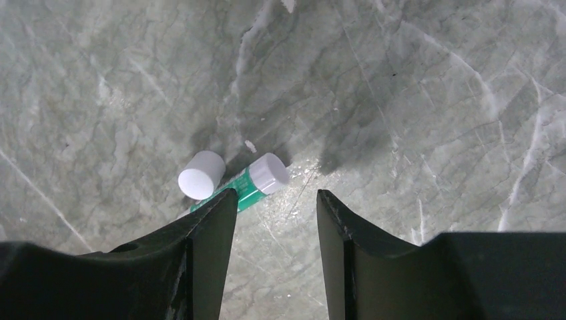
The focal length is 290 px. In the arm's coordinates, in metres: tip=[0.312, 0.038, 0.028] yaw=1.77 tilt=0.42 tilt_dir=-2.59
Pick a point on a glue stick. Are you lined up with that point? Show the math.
Glue stick: pixel (248, 187)
Spot straight below the gripper: (277, 193)
Offset right in the image ≈ -0.015 m
Offset up in the image ≈ 0.003 m
Image right, in the arm's axes = (cos(yaw), sin(yaw)) = (cos(1.77), sin(1.77)) = (-0.198, 0.980)
Image up, in the arm's axes = (-sin(yaw), cos(yaw)) = (-0.980, -0.198)
Move = offset right * image right + offset up * image up = -0.015 * (-0.198, 0.980) + 0.003 * (-0.980, -0.198) = (0.000, -0.015) m
Goal = tip + move = (0.312, 0.038) + (0.000, -0.015) = (0.312, 0.023) m
Distance to move = sqrt(0.000^2 + (-0.015)^2) = 0.015 m
Lined up (within 0.02 m)? 0.015 < 0.02, so yes
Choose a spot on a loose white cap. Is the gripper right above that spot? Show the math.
Loose white cap: pixel (201, 175)
Spot straight below the gripper: (277, 193)
Offset right in the image ≈ -0.038 m
Offset up in the image ≈ 0.010 m
Image right, in the arm's axes = (cos(yaw), sin(yaw)) = (cos(1.77), sin(1.77)) = (-0.198, 0.980)
Image up, in the arm's axes = (-sin(yaw), cos(yaw)) = (-0.980, -0.198)
Move = offset right * image right + offset up * image up = -0.038 * (-0.198, 0.980) + 0.010 * (-0.980, -0.198) = (-0.002, -0.039) m
Goal = tip + move = (0.312, 0.038) + (-0.002, -0.039) = (0.310, -0.001) m
Distance to move = sqrt((-0.002)^2 + (-0.039)^2) = 0.039 m
Lined up (within 0.02 m)? 0.039 >= 0.02, so no
